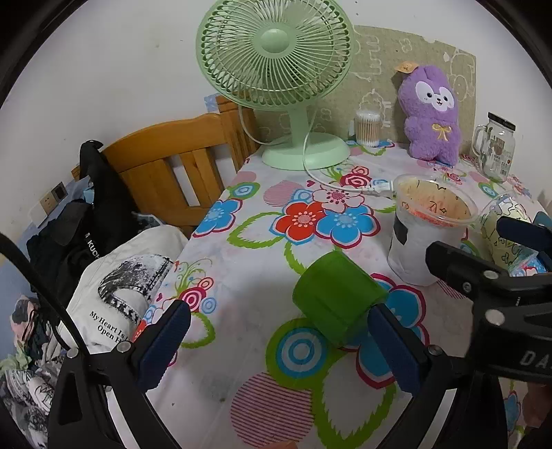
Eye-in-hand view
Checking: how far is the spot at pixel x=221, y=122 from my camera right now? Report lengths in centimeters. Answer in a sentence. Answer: The range from the camera to the spot at pixel x=221, y=122 is 42.8 cm.
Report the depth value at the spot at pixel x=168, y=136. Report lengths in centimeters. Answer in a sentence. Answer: The spot at pixel x=168, y=136 has a depth from the camera of 47.6 cm.
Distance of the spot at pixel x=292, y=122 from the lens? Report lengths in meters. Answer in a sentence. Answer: The spot at pixel x=292, y=122 has a depth from the camera of 0.347 m.
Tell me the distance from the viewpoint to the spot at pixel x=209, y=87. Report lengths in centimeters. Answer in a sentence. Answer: From the viewpoint of this photo, the spot at pixel x=209, y=87 is 40.2 cm away.
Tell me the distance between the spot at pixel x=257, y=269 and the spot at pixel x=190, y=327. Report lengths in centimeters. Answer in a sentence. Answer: The actual distance between the spot at pixel x=257, y=269 and the spot at pixel x=190, y=327 is close to 8.4 cm.
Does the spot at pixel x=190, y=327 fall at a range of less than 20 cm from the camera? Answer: Yes
